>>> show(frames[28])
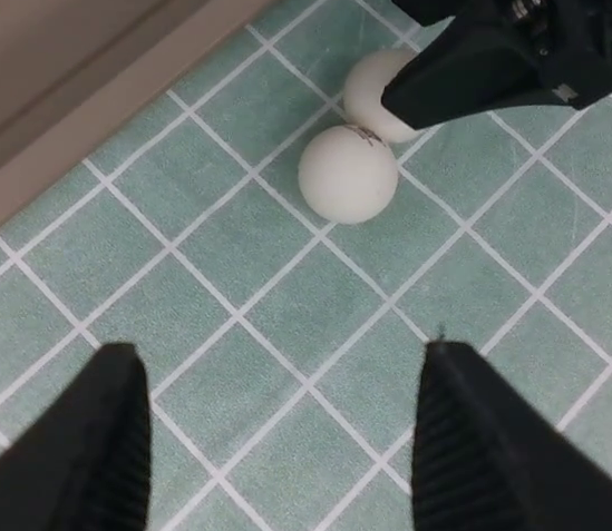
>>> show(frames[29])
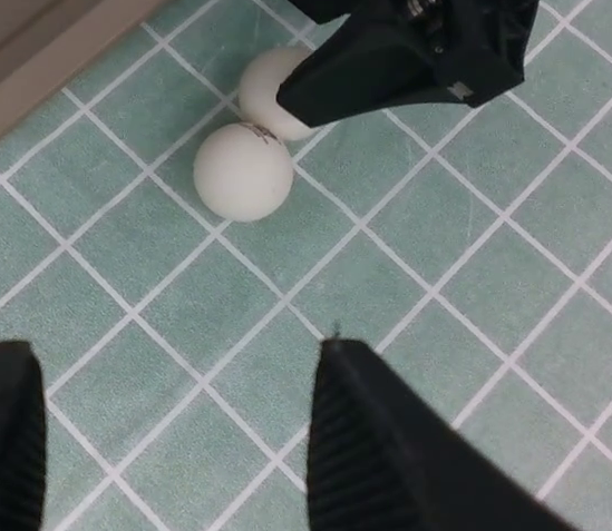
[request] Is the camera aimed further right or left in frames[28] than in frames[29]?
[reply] left
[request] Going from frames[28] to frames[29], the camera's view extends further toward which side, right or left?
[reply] right
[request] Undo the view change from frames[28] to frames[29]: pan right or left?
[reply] left
